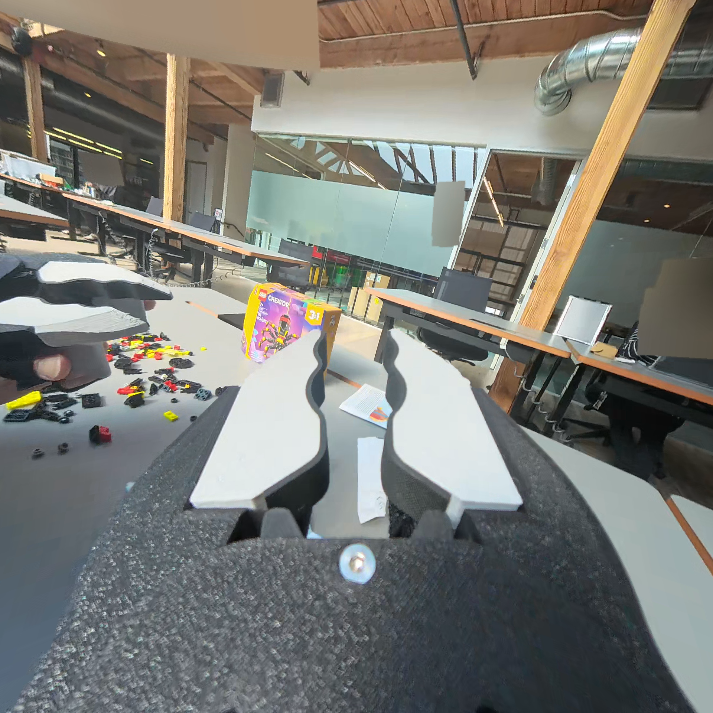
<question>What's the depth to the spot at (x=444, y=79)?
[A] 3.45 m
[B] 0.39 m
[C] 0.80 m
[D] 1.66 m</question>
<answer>[A]</answer>
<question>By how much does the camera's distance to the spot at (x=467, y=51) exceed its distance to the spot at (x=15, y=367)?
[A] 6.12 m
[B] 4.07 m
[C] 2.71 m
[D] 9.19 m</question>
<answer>[C]</answer>
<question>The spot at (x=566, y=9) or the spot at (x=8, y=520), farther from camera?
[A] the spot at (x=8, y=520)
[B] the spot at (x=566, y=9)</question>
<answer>[B]</answer>
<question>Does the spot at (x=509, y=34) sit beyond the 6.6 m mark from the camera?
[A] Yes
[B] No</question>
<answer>[B]</answer>
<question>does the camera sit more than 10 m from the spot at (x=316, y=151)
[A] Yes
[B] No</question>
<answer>[B]</answer>
